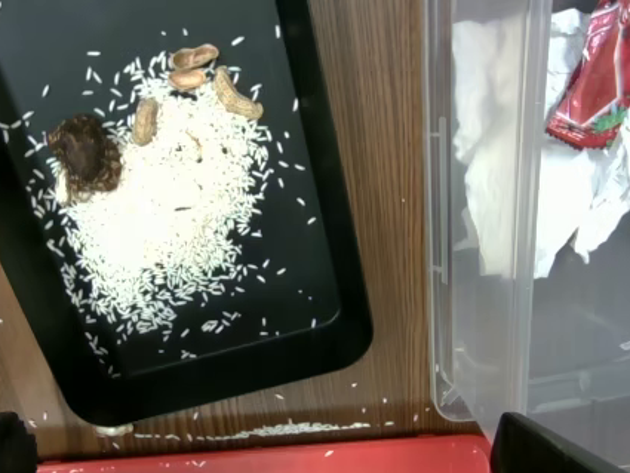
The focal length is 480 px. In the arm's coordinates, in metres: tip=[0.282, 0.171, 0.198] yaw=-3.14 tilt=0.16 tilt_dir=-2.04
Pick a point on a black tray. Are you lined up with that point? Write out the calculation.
Black tray: pixel (27, 43)
Going straight down, the gripper lands at: (236, 217)
Error right in the picture ≈ -0.112 m
Error up in the picture ≈ 0.095 m
Picture right, in the arm's axes = (cos(yaw), sin(yaw)) = (cos(-3.14), sin(-3.14)) = (-1.000, -0.002)
Picture up, in the arm's axes = (-sin(yaw), cos(yaw)) = (0.002, -1.000)
Move = error right × picture right + error up × picture up = -0.112 × (-1.000, -0.002) + 0.095 × (0.002, -1.000) = (0.112, -0.095) m
New position = tip + move = (0.282, 0.171) + (0.112, -0.095) = (0.394, 0.076) m
Length of the move = √(0.112² + (-0.095)²) = 0.147 m
Lined up (within 0.02 m)? 0.147 ≥ 0.02, so no
